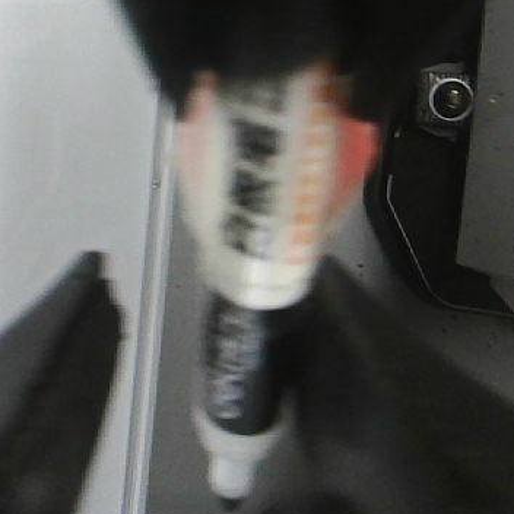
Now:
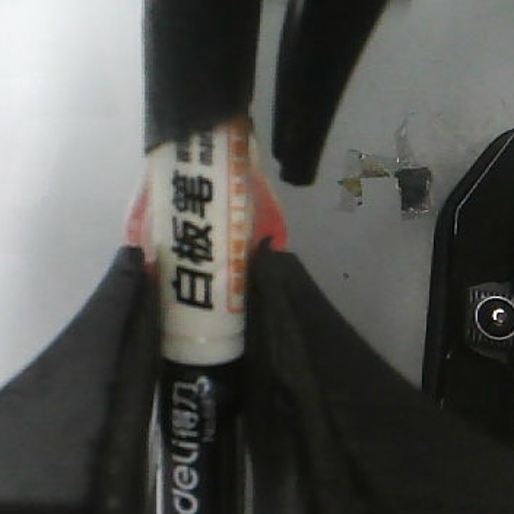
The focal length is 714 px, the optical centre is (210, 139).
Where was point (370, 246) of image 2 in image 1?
hidden
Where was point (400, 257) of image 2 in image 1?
hidden
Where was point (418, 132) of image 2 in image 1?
out of view
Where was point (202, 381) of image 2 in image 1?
moved
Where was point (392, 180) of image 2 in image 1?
out of view
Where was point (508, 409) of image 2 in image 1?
[454, 183]
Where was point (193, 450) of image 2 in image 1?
moved
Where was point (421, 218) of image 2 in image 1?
out of view
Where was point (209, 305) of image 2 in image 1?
moved
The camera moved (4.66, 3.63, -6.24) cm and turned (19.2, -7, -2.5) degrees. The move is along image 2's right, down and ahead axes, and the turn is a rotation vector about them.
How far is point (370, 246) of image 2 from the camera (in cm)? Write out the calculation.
Same point in image 1: hidden, so can't triangulate
Depth by eye ≈ 104.4 cm
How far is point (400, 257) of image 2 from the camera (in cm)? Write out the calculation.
Same point in image 1: hidden, so can't triangulate
Depth by eye ≈ 103.2 cm
